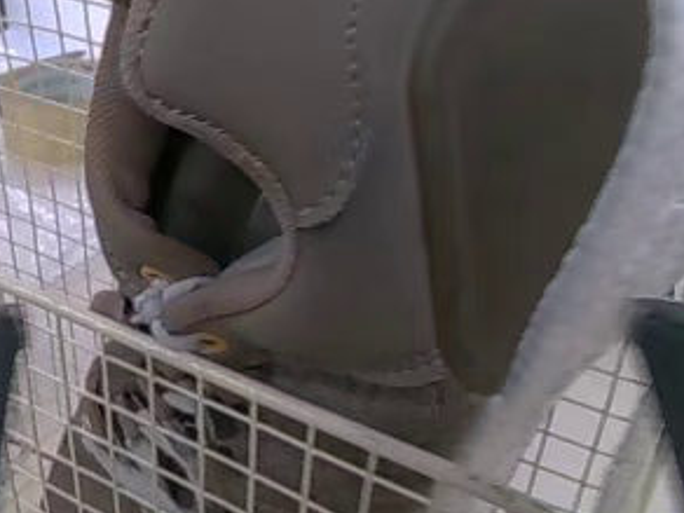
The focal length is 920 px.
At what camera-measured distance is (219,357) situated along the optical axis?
0.541 ft

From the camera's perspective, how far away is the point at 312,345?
0.480 feet

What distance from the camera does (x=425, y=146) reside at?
0.124 meters

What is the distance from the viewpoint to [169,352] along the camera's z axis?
0.165 m

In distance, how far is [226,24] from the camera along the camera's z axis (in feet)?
0.400

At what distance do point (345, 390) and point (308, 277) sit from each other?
3.2 centimetres

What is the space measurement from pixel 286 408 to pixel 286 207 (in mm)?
42

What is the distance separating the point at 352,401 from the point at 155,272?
42 mm

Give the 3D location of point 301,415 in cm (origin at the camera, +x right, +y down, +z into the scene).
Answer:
(-0.7, 2.7, 15.7)

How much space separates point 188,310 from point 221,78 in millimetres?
49

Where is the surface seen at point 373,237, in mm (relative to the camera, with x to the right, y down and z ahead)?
(4, -3, 132)

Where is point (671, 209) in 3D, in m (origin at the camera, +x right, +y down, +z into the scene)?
(0.047, -0.007, 0.137)

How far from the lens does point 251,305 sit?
0.482 ft

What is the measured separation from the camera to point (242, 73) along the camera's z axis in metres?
0.123

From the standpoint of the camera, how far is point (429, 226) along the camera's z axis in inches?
5.10

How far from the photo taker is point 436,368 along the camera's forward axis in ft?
0.475
